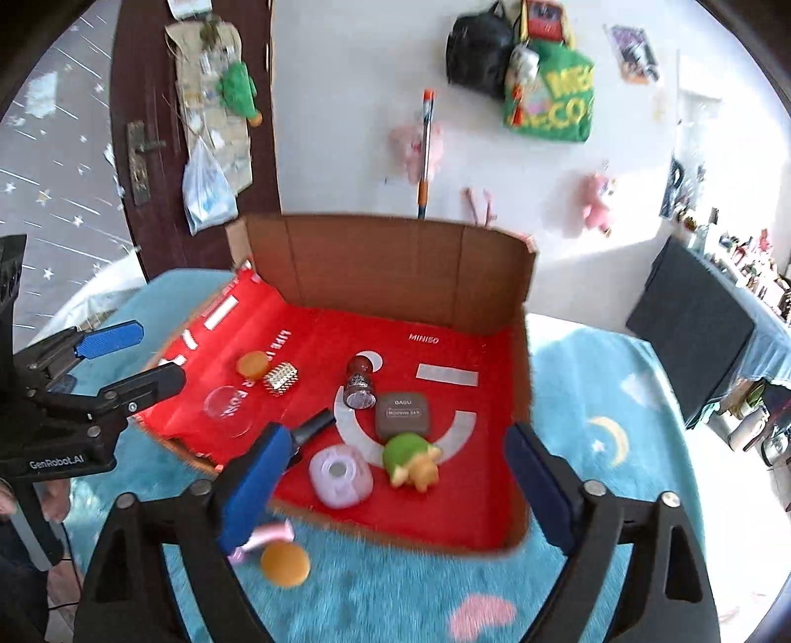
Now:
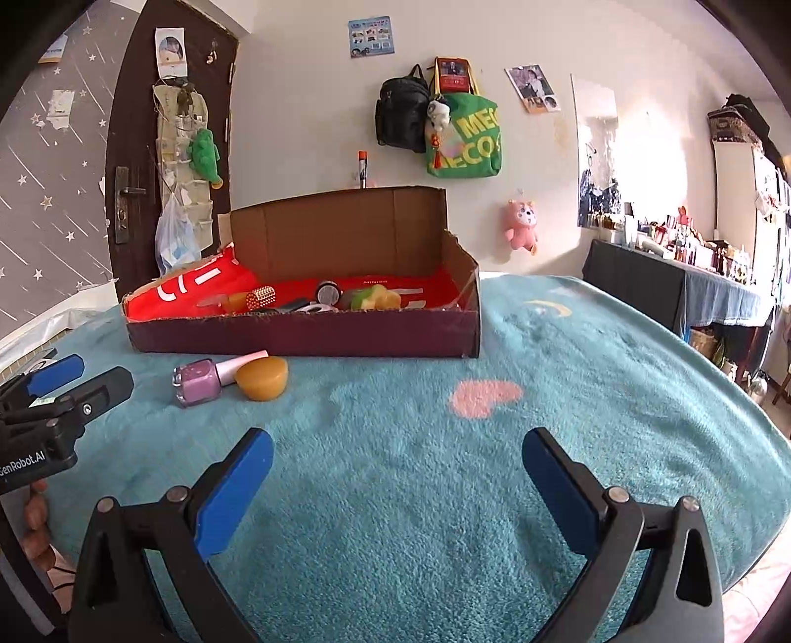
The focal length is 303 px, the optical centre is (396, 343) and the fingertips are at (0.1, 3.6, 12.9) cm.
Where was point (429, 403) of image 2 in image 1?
[432, 619]
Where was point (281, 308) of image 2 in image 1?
[300, 430]
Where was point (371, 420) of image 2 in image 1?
[380, 629]
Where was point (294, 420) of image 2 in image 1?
[317, 615]
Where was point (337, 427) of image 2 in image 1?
[352, 630]
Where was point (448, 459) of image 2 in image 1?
out of view
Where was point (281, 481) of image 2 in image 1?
out of view
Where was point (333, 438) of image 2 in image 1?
[348, 639]
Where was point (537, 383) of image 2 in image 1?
[532, 606]
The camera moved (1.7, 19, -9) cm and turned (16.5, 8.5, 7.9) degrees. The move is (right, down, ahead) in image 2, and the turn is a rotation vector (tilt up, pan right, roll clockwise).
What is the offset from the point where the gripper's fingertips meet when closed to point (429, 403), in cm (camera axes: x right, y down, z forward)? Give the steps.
Match in image 1: (432, 619)
Lens distortion: too large to triangulate
Depth by eye ≈ 18.0 cm
Right of the camera = (x - centre x) · depth / focal length = (429 - 396) · 18.0 / 303 = 2.0 cm
Down from the camera = (y - centre y) · depth / focal length = (403 - 343) · 18.0 / 303 = 3.6 cm
From the fingertips = (right, down, depth) - fingertips = (2.0, 3.6, 18.0) - (0.1, 3.6, 12.9) = (1.9, 0.0, 5.1) cm
Is that point where the fingertips would close? no
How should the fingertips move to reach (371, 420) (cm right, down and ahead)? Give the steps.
Match in image 1: (380, 629)
Lens distortion: too large to triangulate
Depth by eye ≈ 16.7 cm
Right of the camera ≈ -1.4 cm
Down from the camera ≈ 4.4 cm
From the fingertips = (right, down, depth) - fingertips = (-1.4, 4.4, 16.7) - (0.1, 3.6, 12.9) = (-1.5, 0.8, 3.8) cm
Is that point where the fingertips would close? no
